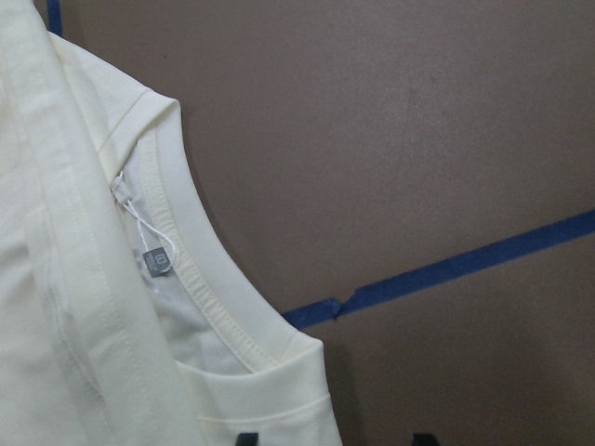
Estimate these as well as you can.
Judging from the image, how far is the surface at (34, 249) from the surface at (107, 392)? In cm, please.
9.5
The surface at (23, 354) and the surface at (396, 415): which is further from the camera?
surface at (23, 354)
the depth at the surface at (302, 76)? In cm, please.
25.0
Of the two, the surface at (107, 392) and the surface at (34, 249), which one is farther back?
surface at (34, 249)
